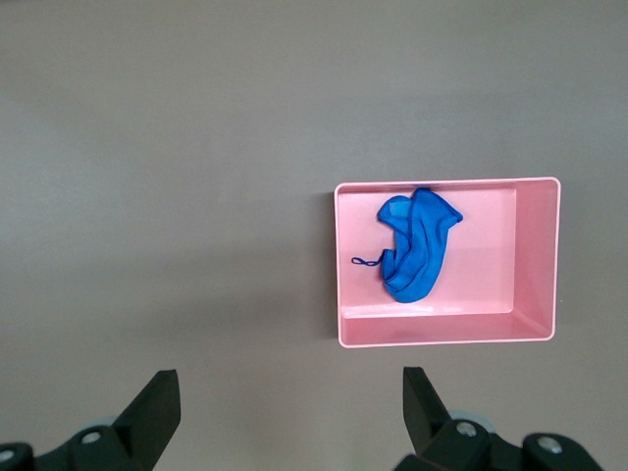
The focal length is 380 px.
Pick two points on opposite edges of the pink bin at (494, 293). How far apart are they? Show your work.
Real size ≈ 33.2 cm
Opposite edges: (336, 265), (557, 259)
Size in pixels = √((557 − 336)² + (265 − 259)²) = 221 px
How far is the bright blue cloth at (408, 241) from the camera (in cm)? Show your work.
Real size ≈ 17.6 cm
Opposite edges: (388, 290), (430, 191)
Size in pixels = √((430 − 388)² + (290 − 191)²) = 108 px
Distance = focal length × real size / size in pixels = 380 × 17.6 / 108 = 61.9 cm
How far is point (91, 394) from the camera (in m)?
0.676
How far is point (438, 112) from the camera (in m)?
0.612
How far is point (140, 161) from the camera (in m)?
0.624
